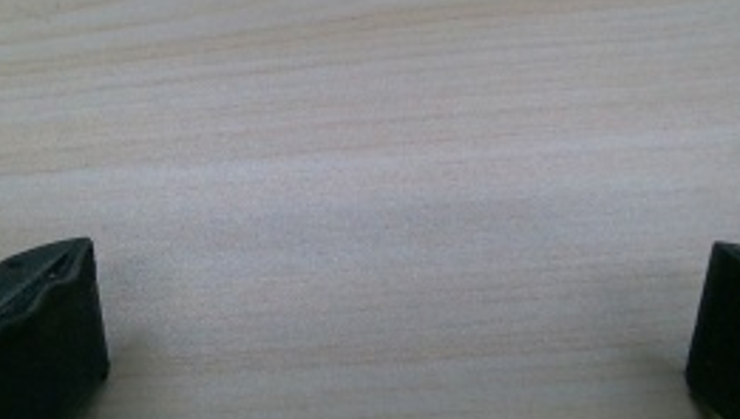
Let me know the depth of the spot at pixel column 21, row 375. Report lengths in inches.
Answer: Around 2.6 inches
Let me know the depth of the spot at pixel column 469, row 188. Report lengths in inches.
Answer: Around 4.5 inches
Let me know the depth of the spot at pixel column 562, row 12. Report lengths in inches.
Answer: Around 5.3 inches
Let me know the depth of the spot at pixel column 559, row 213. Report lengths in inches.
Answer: Around 4.4 inches
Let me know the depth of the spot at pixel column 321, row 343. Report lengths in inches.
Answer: Around 3.9 inches
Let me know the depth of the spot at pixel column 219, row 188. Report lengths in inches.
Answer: Around 4.4 inches
